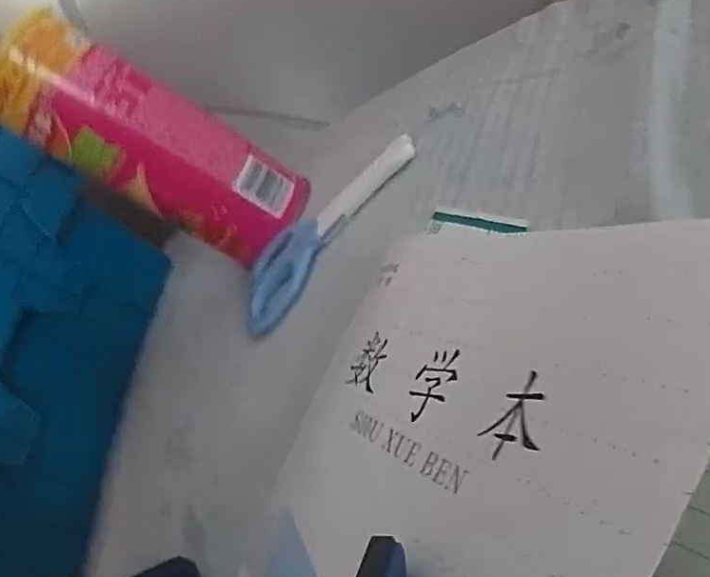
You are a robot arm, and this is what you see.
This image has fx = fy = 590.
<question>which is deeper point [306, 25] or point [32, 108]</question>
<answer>Point [306, 25]</answer>
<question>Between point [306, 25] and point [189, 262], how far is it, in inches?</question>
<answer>Around 8.8 inches</answer>
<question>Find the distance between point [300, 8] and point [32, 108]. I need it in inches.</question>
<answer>Around 9.4 inches</answer>
